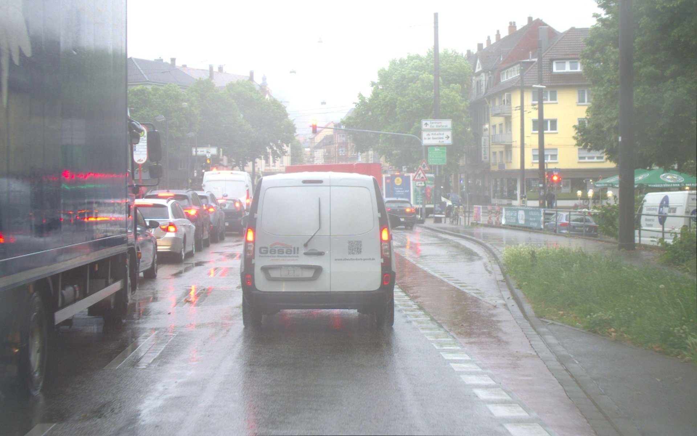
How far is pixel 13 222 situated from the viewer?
6664 mm

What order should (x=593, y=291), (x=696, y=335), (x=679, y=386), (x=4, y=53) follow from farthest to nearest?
1. (x=593, y=291)
2. (x=696, y=335)
3. (x=679, y=386)
4. (x=4, y=53)

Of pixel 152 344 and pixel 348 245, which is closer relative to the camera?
pixel 152 344

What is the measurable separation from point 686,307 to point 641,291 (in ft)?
3.15

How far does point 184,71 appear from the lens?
6.79 metres

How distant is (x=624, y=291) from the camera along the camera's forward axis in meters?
14.0

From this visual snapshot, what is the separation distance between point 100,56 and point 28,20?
1.79 m

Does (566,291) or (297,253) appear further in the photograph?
(566,291)

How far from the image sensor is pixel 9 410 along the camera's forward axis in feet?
21.6

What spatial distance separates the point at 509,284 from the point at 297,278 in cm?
867

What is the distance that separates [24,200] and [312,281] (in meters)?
6.90

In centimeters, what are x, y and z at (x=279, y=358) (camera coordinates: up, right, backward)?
(-157, -73, -1353)

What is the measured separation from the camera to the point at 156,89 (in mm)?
6742

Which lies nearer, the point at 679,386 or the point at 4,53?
the point at 4,53

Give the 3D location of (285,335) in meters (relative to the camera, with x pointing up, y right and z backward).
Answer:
(-1.31, -0.65, -13.45)

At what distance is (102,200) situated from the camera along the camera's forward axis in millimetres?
6829

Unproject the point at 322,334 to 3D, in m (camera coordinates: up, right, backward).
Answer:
(-1.29, -0.26, -13.45)

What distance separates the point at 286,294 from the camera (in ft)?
44.2

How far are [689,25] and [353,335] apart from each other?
3790 centimetres

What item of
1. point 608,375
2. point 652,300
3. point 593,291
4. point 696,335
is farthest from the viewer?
point 593,291

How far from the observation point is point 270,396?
1340cm

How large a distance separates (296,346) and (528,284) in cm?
679

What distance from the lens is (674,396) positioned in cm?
933
